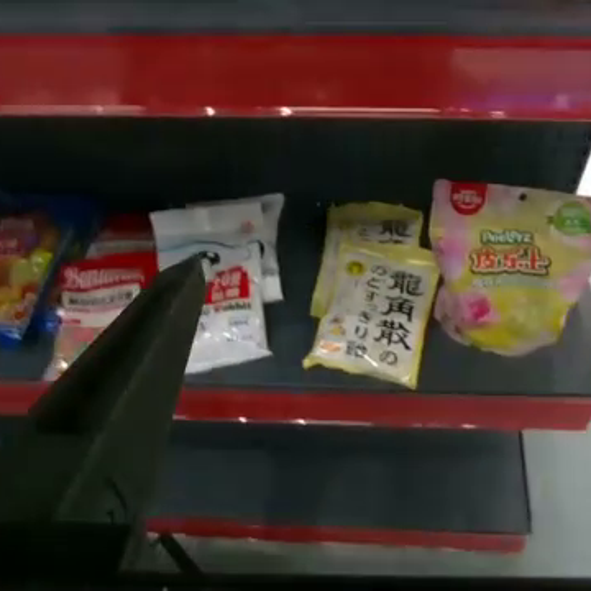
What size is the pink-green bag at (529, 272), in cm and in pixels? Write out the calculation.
True size: about 15.7 cm
Opposite edges: (436, 263), (588, 279)
Apparent size = sqrt((588 - 436)^2 + (279 - 263)^2) = 153 px
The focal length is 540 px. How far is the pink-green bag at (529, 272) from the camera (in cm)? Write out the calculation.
Distance = focal length * true size / apparent size = 540 * 15.7 / 153 = 55.4 cm
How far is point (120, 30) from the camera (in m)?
0.275
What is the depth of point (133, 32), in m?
0.275
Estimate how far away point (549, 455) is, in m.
1.109
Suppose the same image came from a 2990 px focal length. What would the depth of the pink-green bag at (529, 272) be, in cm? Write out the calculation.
Distance = focal length * true size / apparent size = 2990 * 15.7 / 153 = 306.8 cm
